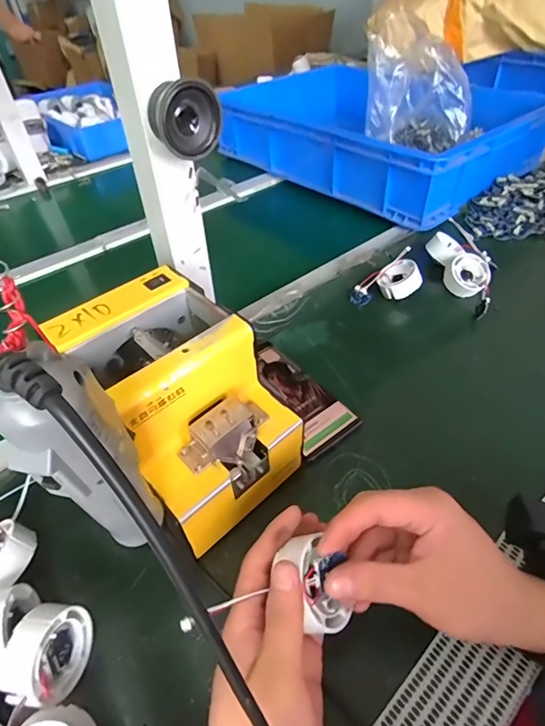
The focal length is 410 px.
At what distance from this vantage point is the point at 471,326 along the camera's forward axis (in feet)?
1.754

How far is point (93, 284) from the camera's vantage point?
1.059m

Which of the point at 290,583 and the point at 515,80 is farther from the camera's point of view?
the point at 515,80

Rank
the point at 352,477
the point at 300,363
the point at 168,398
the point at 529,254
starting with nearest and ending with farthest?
the point at 168,398, the point at 352,477, the point at 300,363, the point at 529,254

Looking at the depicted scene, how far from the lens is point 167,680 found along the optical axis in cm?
28.2

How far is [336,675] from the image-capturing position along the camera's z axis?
0.922ft

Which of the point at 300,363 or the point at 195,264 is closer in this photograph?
the point at 195,264

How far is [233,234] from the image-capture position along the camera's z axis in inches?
43.43

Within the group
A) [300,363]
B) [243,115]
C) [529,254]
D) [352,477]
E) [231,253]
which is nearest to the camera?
[352,477]

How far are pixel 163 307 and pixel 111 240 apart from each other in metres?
0.431

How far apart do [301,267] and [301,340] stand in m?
0.556

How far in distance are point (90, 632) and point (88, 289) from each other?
3.052 ft

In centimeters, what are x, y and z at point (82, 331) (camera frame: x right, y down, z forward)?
(-14.7, -2.4, 31.7)

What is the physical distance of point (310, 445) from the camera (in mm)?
400

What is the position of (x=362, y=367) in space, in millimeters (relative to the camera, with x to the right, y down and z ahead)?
(106, 6, 481)

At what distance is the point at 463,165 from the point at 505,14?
697 mm

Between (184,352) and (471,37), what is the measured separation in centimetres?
126.0

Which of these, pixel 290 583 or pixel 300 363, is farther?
pixel 300 363

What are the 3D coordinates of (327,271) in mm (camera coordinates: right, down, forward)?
(82, -137, 610)

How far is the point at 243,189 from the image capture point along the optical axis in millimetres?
899

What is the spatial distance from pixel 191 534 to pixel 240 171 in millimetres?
870

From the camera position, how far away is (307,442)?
0.400 metres

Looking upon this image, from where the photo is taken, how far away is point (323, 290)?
576 millimetres
